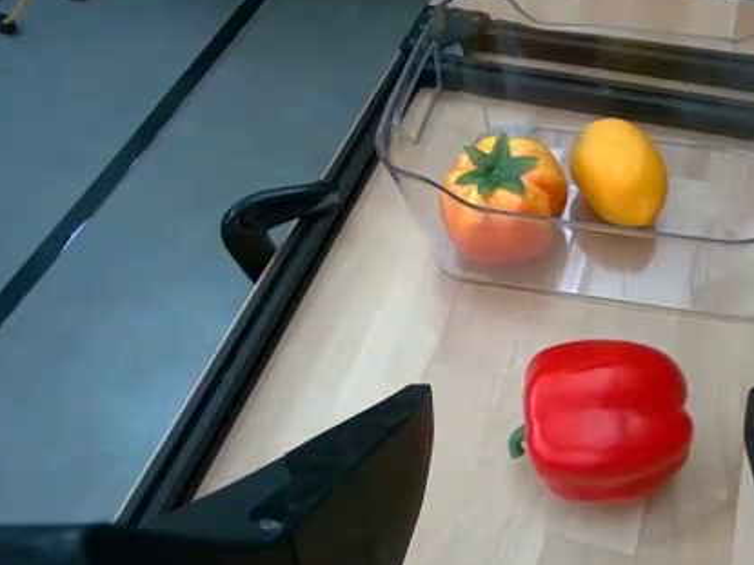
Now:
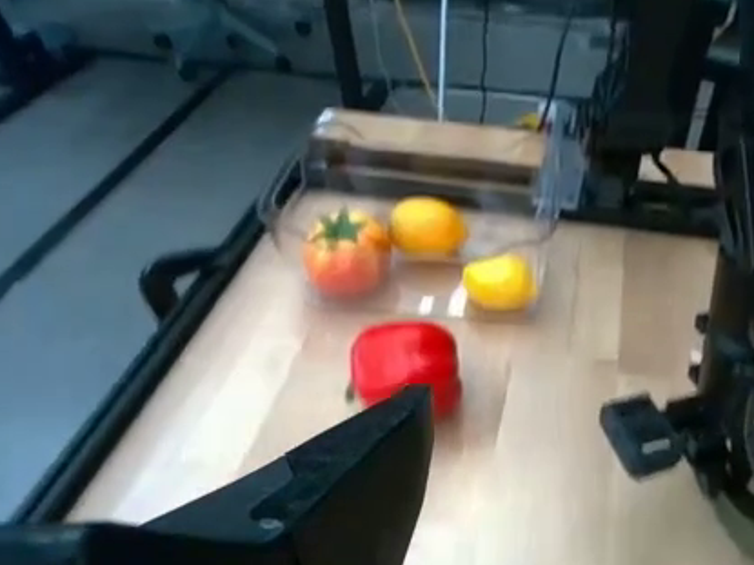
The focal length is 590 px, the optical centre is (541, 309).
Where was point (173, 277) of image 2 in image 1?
[266, 224]
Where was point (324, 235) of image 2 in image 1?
[473, 176]
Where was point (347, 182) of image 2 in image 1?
[496, 83]
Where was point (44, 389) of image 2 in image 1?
[167, 272]
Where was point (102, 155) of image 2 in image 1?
[208, 16]
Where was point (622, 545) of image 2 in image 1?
out of view
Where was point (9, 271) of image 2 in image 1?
[130, 144]
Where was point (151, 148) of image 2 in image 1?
[256, 7]
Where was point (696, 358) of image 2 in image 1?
out of view
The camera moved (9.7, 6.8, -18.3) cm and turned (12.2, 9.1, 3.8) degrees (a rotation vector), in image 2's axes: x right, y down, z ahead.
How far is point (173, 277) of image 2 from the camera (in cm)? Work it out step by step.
Same point in image 1: (266, 224)
Lens distortion: small
Without the rotation = (266, 224) rotated by (-12.2, -9.1, -3.8) degrees = (142, 372)
Shift in y = 372 - 277 = 95 px
Pixels from centre = 372 - 309 = 63 px
Depth = (focal length * move down - pixels from centre * move ahead) / shift = (590 * 6.8 - 63 * (-18.3)) / 95 = (4012 - (-1152.9)) / 95 = 5164.9 / 95 = 54.4 cm
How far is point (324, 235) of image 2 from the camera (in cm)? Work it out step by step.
Same point in image 1: (473, 176)
Lens distortion: small
Without the rotation = (473, 176) rotated by (-12.2, -9.1, -3.8) degrees = (373, 310)
Shift in y = 310 - 235 = 75 px
Pixels from centre = 310 - 309 = 1 px
Depth = (focal length * move down - pixels from centre * move ahead) / shift = (590 * 6.8 - 1 * (-18.3)) / 75 = (4012 - (-18.3)) / 75 = 4030.3 / 75 = 53.7 cm
